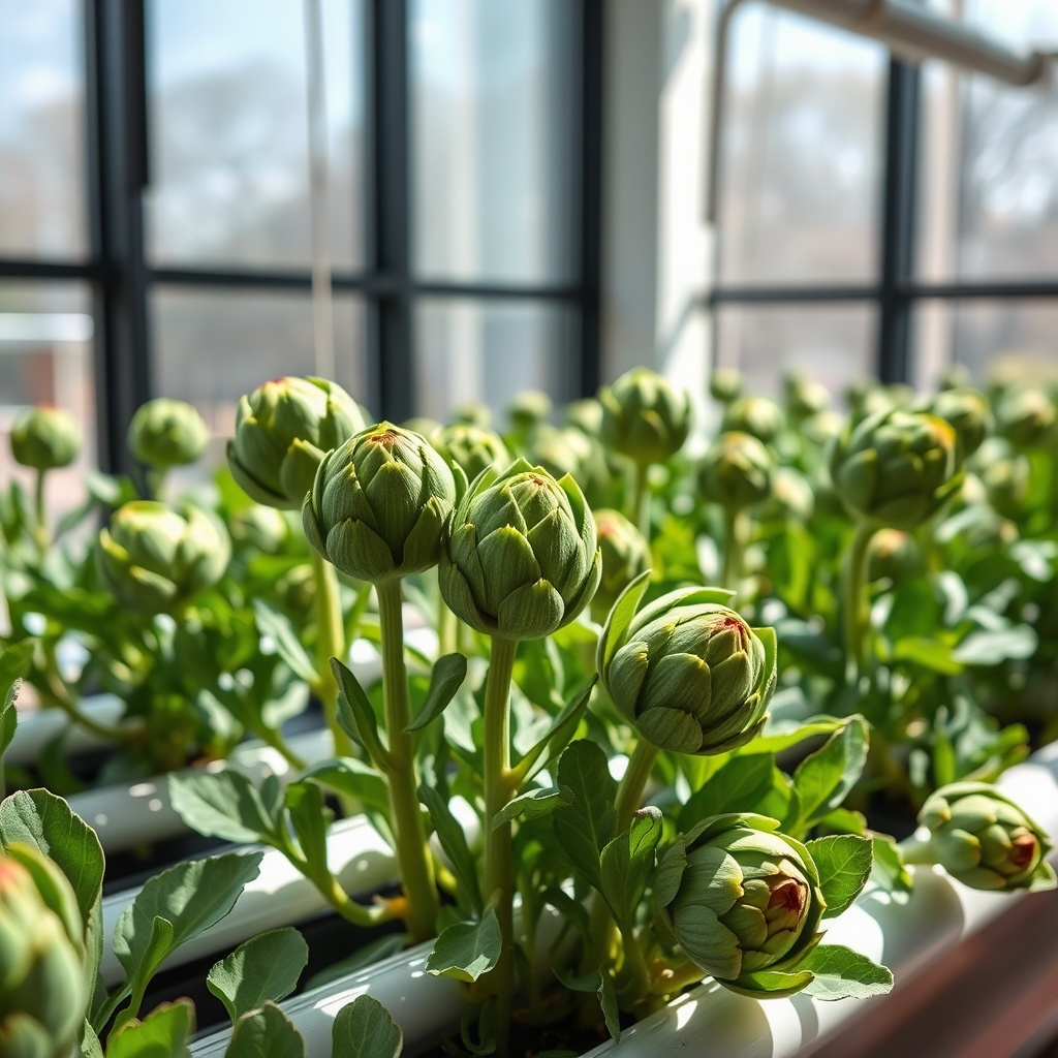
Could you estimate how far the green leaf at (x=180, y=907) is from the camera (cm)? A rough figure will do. Around 90 cm.
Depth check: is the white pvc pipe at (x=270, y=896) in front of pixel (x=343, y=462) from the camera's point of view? No.
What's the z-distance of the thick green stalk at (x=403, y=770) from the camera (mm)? Looks like 952 mm.
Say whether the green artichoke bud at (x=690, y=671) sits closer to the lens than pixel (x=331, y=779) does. Yes.
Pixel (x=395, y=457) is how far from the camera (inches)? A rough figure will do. Close to 33 in.
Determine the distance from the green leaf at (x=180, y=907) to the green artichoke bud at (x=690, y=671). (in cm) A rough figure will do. 26 cm or so.
